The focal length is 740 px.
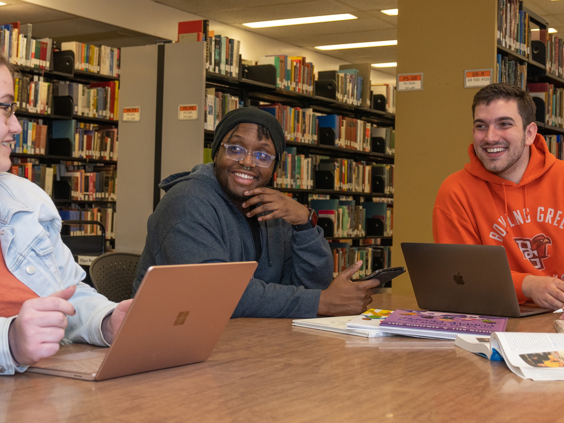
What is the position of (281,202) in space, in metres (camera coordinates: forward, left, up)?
(2.16, 0.00, 0.03)

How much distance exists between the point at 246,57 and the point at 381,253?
296 cm

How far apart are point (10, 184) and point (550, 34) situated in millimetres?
4832

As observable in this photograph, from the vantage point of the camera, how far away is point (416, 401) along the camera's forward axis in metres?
1.04

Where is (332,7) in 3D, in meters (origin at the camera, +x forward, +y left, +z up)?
(7.58, -0.52, 2.08)

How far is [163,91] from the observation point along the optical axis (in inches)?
195

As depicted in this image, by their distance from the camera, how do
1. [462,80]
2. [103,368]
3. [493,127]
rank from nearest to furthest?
[103,368], [493,127], [462,80]

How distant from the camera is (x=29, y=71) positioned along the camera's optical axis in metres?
6.09

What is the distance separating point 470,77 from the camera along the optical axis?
13.6ft

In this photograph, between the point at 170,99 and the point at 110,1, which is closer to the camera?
the point at 170,99

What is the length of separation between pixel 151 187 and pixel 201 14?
360 cm

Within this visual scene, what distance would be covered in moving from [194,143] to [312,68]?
2.04 meters

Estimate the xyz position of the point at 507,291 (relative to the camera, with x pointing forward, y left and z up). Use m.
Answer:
(1.86, -0.56, -0.20)

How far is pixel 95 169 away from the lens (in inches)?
264

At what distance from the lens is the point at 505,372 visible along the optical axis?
4.08 ft

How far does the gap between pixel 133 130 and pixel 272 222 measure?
3032mm

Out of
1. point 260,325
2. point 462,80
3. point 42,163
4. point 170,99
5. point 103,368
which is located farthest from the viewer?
point 42,163

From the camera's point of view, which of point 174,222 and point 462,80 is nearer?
point 174,222

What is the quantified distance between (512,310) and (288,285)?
59 cm

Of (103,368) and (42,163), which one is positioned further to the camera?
(42,163)

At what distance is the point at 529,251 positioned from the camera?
251 cm

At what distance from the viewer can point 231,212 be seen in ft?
7.23

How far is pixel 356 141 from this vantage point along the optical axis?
7.20 metres
